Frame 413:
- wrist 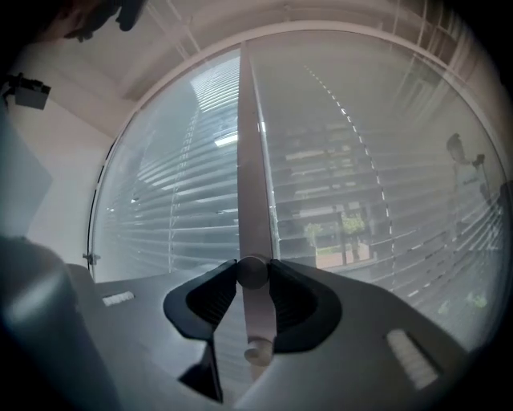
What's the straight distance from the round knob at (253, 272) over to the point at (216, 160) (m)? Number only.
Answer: 0.176
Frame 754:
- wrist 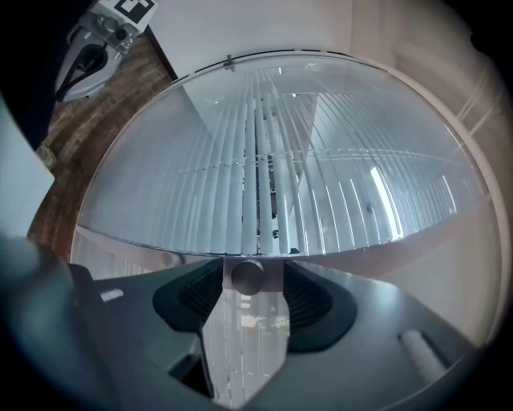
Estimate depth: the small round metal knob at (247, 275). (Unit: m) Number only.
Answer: 0.096
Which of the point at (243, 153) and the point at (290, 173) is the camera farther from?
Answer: point at (243, 153)
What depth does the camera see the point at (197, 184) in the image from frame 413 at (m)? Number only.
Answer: 0.202
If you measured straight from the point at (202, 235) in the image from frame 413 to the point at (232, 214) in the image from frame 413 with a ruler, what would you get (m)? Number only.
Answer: 0.059
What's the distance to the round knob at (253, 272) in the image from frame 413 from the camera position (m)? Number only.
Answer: 0.100
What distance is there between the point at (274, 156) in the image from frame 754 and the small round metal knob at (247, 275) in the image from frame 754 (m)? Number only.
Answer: 0.167
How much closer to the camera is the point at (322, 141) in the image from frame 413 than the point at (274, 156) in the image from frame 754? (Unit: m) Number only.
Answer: 0.041
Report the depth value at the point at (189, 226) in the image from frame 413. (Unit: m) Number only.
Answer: 0.185
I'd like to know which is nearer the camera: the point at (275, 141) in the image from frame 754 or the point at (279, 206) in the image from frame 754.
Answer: point at (279, 206) in the image from frame 754
